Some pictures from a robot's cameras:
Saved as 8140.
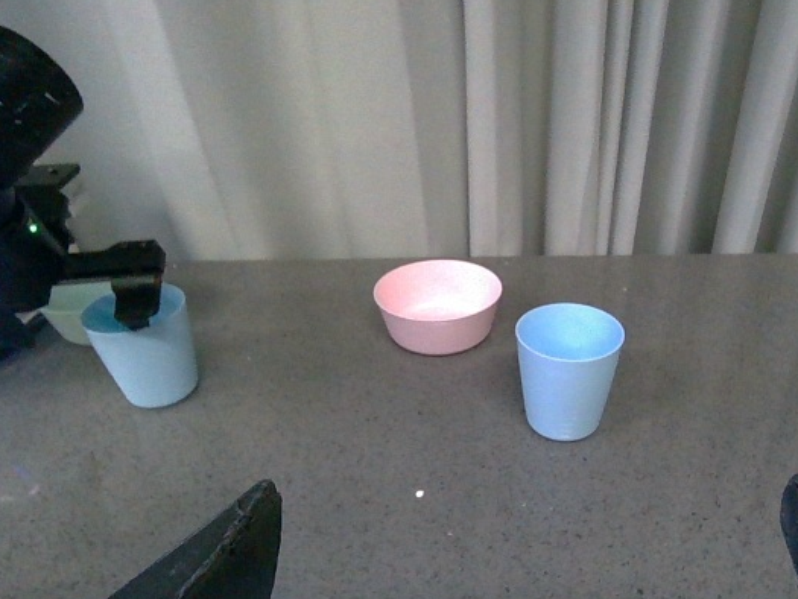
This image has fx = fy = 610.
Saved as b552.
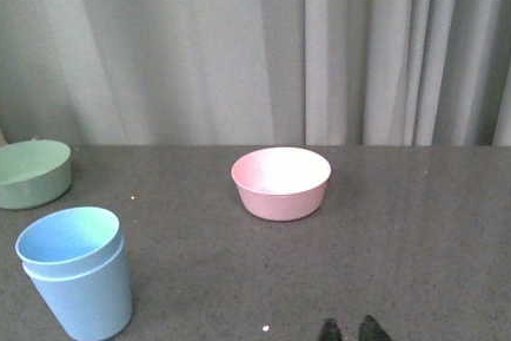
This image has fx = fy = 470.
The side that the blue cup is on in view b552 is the left.
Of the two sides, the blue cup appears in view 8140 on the right.
